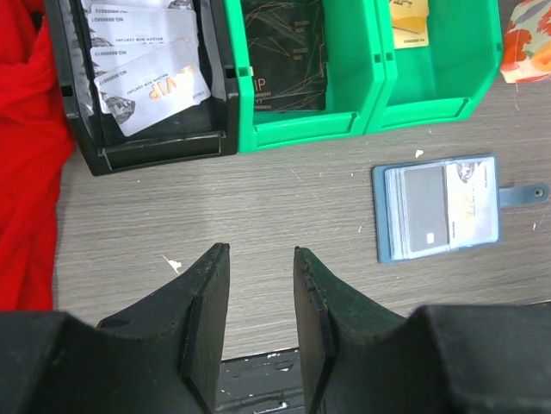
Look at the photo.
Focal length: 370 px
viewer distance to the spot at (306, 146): 37.1cm.
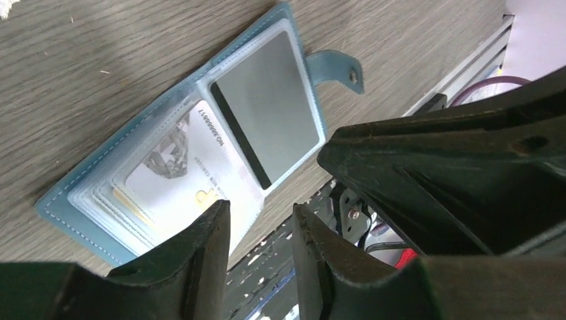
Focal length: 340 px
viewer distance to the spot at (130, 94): 14.7cm.
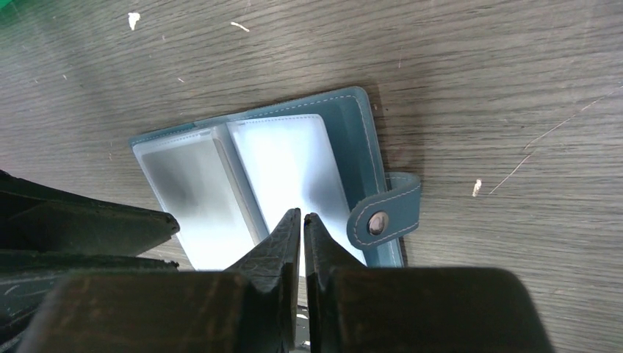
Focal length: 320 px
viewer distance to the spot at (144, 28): 16.2cm.
